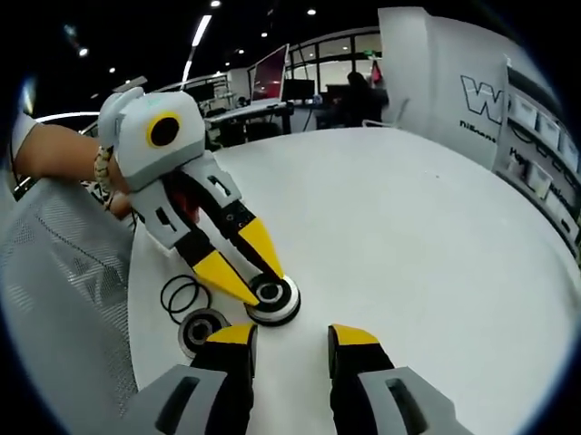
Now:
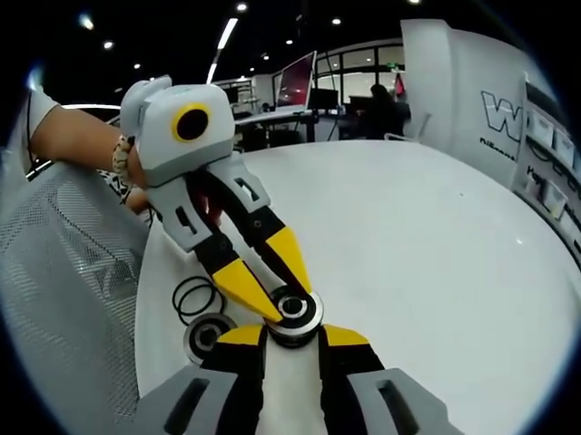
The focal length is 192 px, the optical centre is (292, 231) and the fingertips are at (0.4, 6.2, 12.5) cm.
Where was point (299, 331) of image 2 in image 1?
[277, 314]
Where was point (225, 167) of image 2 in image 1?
[198, 166]
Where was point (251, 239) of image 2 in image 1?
[226, 232]
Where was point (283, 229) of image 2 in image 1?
[254, 220]
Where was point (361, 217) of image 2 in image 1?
[337, 204]
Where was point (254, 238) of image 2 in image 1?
[229, 231]
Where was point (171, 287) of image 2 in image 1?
[158, 287]
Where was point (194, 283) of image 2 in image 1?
[180, 282]
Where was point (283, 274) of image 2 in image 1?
[258, 262]
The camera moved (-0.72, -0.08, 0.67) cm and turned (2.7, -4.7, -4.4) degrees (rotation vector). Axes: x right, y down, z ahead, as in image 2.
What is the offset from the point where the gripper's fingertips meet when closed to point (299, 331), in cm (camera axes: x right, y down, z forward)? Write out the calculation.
Same point in image 1: (277, 314)
Lens distortion: too large to triangulate
Estimated depth ≈ 10.7 cm
Right of the camera ≈ 0.4 cm
Down from the camera ≈ 6.2 cm
From the fingertips = (right, down, depth) - fingertips = (0.4, 6.2, 10.7) - (0.4, 6.2, 12.5) = (0.0, 0.0, -1.8) cm
Between the fingers? yes
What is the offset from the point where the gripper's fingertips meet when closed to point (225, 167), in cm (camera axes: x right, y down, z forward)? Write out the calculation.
Same point in image 1: (198, 166)
Lens distortion: too large to triangulate
Estimated depth ≈ 13.9 cm
Right of the camera ≈ -5.3 cm
Down from the camera ≈ -5.0 cm
From the fingertips = (right, down, depth) - fingertips = (-5.3, -5.0, 13.9) - (0.4, 6.2, 12.5) = (-5.7, -11.2, 1.4) cm
Between the fingers? no
